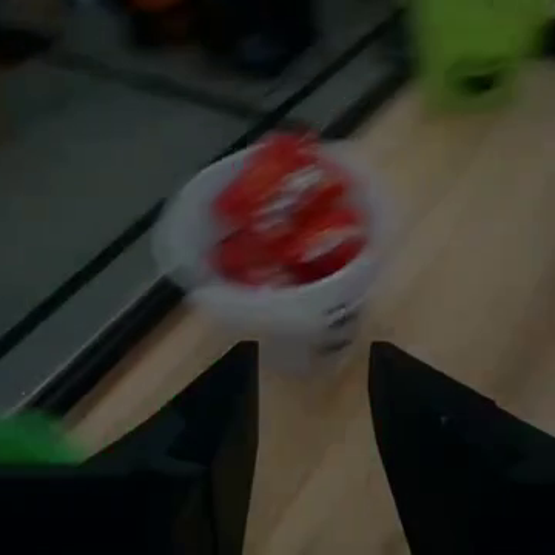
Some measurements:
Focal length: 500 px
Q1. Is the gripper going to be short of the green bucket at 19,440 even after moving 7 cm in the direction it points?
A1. yep

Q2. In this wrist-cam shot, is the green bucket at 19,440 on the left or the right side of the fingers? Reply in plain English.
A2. Relative to my fingers, the green bucket at 19,440 is on my left.

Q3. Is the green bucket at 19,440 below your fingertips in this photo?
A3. Yep.

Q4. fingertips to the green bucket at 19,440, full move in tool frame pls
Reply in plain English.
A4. In the end effector's own frame, reaching the green bucket at 19,440 takes a move of 12.4 cm left, 8.6 cm down and 8.7 cm forward.

